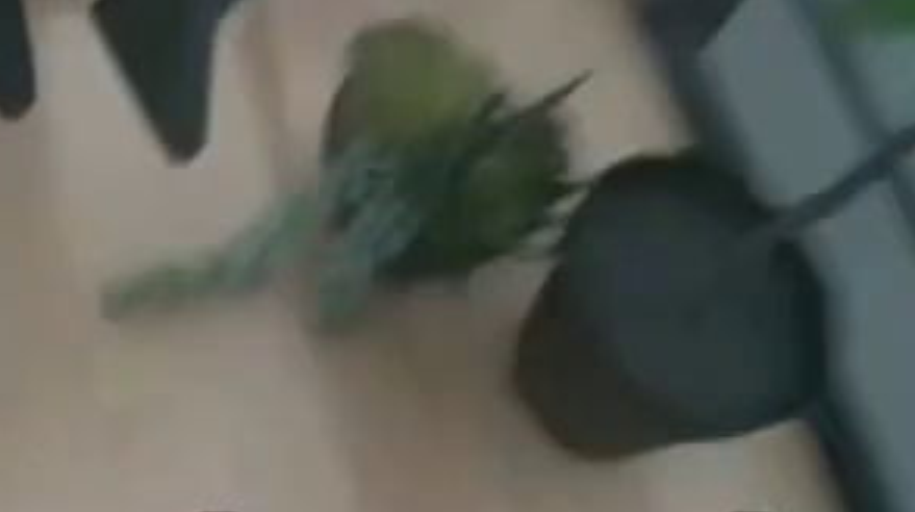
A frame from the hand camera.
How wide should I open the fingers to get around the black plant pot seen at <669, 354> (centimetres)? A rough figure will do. around 12 cm
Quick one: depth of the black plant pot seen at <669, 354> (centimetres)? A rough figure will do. around 39 cm
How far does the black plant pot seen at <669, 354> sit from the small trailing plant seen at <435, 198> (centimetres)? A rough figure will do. around 11 cm
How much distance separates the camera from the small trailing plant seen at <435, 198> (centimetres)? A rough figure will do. around 41 cm
